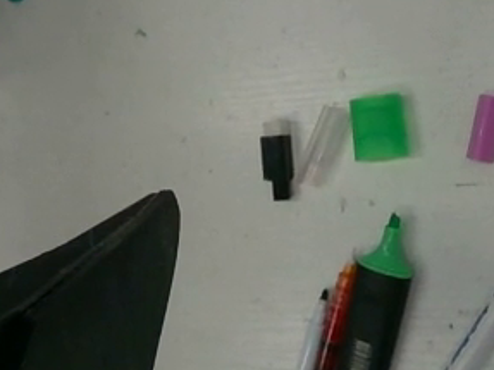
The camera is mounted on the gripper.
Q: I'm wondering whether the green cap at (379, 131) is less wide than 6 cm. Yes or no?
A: yes
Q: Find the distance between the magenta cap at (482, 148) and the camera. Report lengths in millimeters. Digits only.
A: 308
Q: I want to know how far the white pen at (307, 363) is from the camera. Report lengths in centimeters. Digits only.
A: 34.1
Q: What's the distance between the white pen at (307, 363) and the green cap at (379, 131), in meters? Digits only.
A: 0.124
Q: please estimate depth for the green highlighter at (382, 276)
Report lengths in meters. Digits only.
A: 0.314
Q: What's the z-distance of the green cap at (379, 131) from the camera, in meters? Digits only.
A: 0.325
